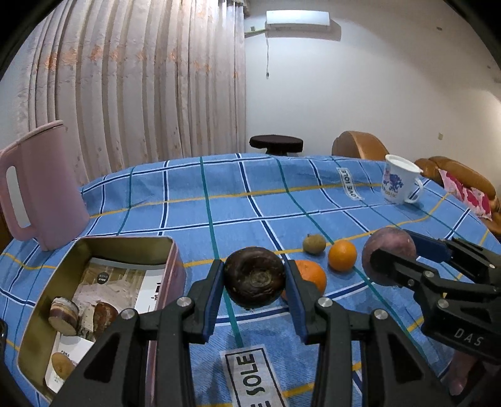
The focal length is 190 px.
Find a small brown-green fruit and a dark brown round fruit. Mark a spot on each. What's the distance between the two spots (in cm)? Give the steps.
Small brown-green fruit: pixel (313, 245), depth ≈ 22.5 cm
Dark brown round fruit: pixel (254, 273), depth ≈ 11.0 cm
Difference in the image plane ≈ 7.4 cm
Depth difference = 22.5 − 11.0 = 11.5 cm
Total distance = √(difference in the image plane² + depth difference²) = √(7.4² + 11.5²) = 13.7 cm
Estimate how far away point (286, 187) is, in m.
0.376
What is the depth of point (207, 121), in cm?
163.0
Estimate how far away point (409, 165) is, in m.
0.341
